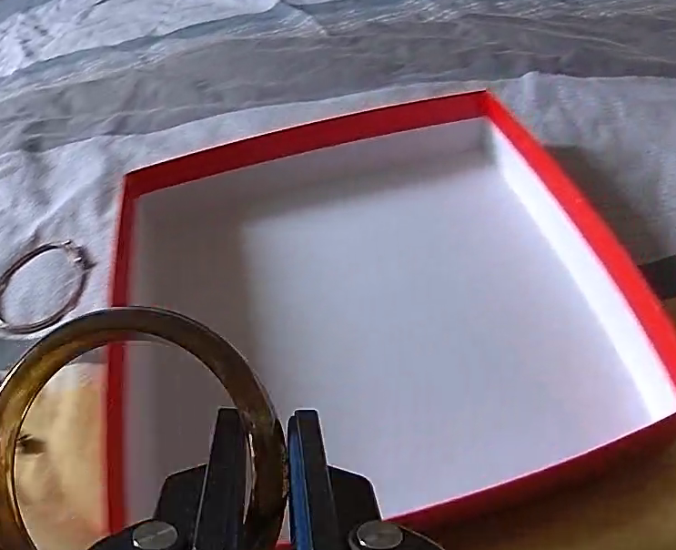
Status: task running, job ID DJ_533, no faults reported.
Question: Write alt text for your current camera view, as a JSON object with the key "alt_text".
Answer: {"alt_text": "A gripper holds a gold-coloured bangle near an open red-edged box on a striped cloth, with a thinner bracelet lying to the left."}

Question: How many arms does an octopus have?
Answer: An octopus has eight arms.

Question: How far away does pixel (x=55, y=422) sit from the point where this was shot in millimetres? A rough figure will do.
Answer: about 226 millimetres

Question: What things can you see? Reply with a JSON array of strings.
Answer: ["open red and white box", "gold-coloured ring-shaped bangle", "thin dark bracelet", "black gripper jaws", "grey and white striped cloth"]

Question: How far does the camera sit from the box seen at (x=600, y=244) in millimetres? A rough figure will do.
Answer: about 218 millimetres

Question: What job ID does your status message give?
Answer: DJ_533

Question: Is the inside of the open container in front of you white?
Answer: Yes, its inside is white.

